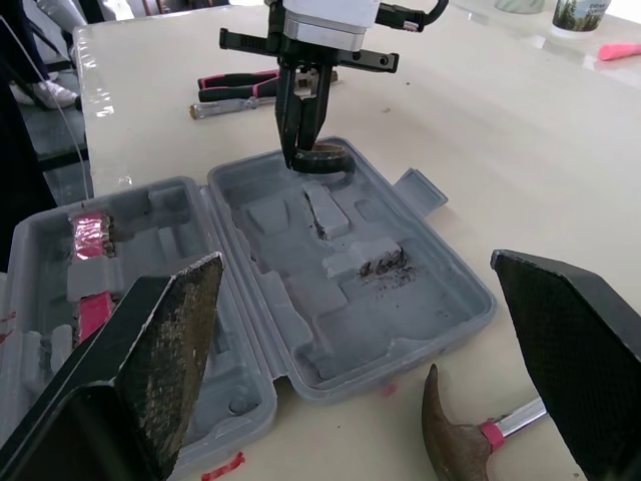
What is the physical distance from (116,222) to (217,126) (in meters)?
0.16

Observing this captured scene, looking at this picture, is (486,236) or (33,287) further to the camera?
(486,236)

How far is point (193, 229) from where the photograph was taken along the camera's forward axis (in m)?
0.27

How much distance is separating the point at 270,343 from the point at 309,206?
12.0cm

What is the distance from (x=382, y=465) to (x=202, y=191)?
20.8cm

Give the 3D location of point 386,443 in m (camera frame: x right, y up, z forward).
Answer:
(0.030, -0.095, 0.184)

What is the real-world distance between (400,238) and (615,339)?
203 mm

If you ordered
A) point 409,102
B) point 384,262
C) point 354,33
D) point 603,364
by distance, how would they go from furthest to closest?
point 409,102
point 384,262
point 354,33
point 603,364

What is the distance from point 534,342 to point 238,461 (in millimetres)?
150

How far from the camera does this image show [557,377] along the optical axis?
75mm

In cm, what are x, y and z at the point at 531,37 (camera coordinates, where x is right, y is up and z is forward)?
(31.6, 30.9, 59.1)

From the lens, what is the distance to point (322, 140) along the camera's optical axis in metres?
0.32

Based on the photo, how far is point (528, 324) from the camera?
8.7cm

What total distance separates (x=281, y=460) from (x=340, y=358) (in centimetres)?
5.5

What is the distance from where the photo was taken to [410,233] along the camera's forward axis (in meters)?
0.27

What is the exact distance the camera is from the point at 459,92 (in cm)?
45.5

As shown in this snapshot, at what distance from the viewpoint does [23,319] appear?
0.21 metres

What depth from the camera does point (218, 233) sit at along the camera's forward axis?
253mm

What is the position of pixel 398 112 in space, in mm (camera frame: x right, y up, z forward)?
(81, 138, 422)

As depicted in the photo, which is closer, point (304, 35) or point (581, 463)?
point (581, 463)

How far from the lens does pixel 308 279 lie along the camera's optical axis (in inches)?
9.48

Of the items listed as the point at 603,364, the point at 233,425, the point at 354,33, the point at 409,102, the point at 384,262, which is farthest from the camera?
the point at 409,102
